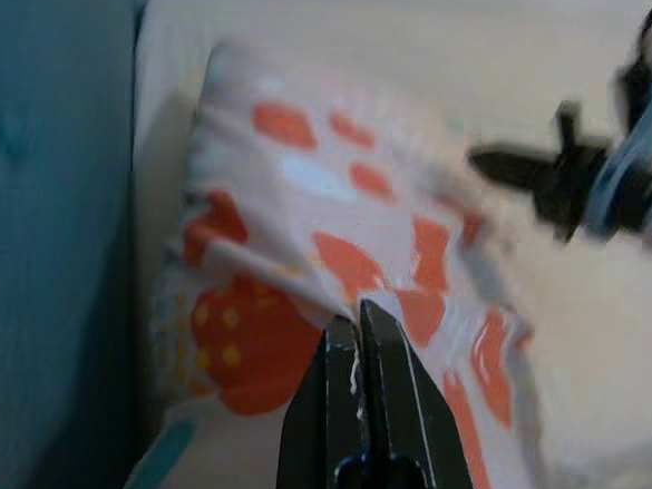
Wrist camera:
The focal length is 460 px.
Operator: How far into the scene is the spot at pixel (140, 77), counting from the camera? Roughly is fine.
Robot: 63 centimeters.
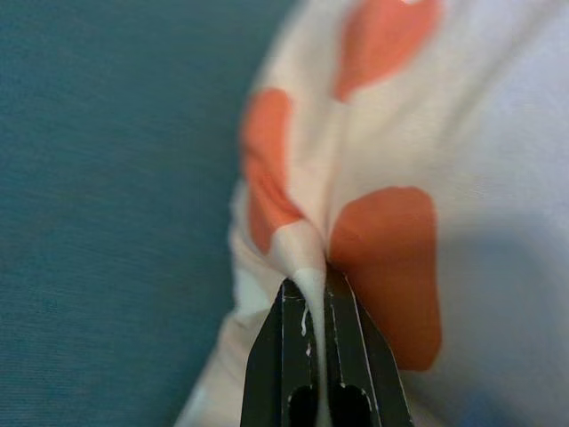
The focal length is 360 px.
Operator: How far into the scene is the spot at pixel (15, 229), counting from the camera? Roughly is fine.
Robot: 15 centimeters.
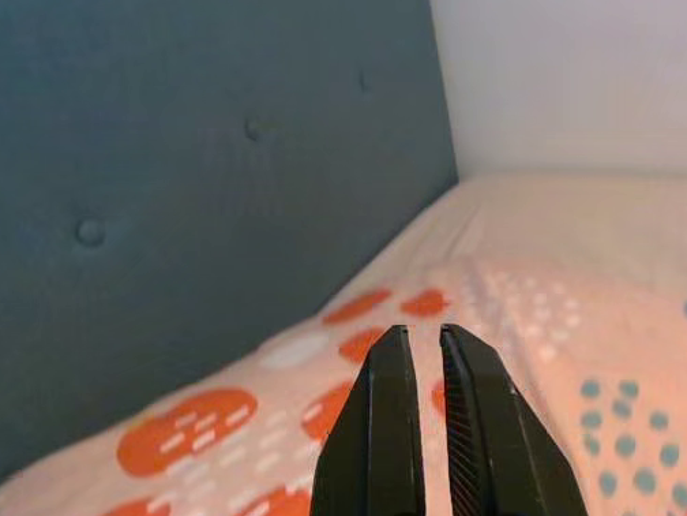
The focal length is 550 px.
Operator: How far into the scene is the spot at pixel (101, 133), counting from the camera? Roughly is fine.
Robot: 46 centimeters.
